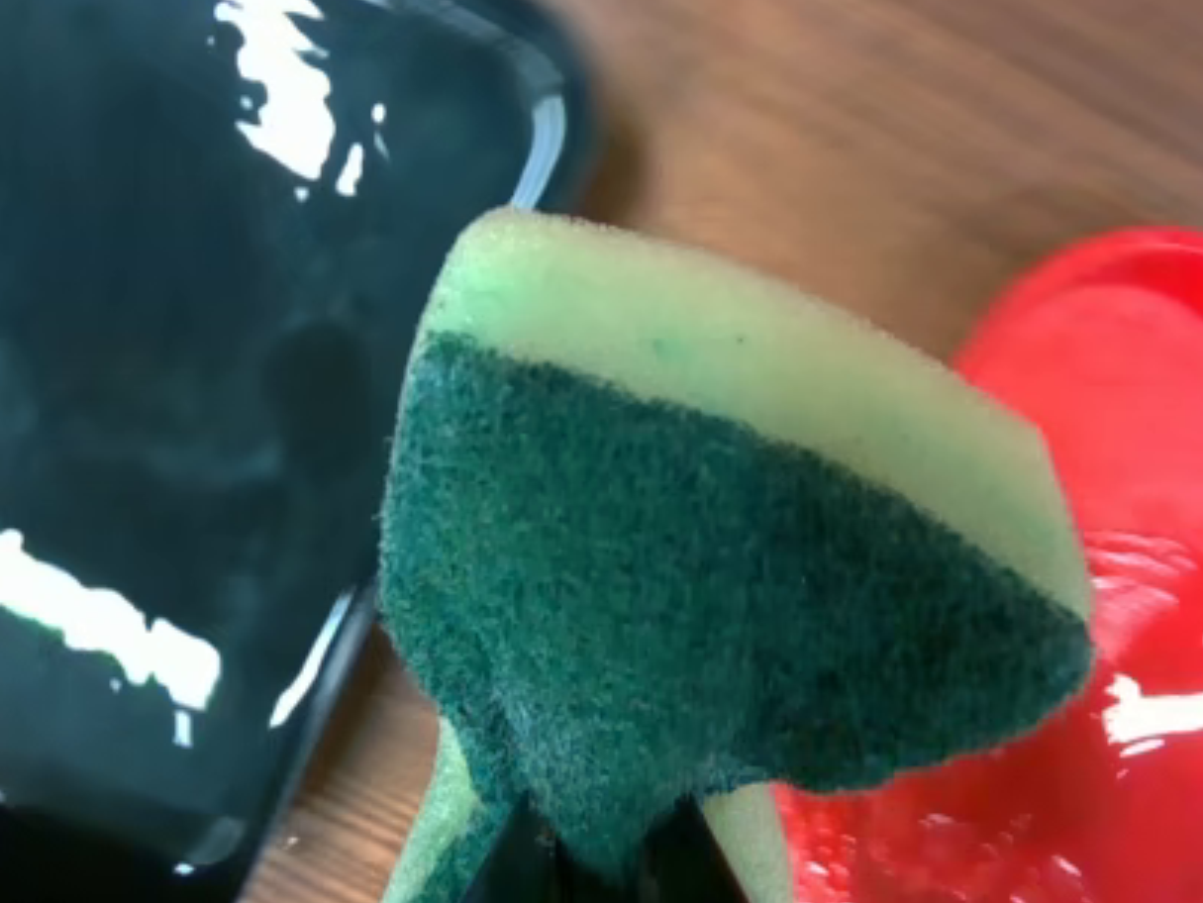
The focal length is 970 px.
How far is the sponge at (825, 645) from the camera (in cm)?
8.5
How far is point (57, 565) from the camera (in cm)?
26.6
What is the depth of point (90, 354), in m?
0.250
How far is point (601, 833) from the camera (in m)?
0.080
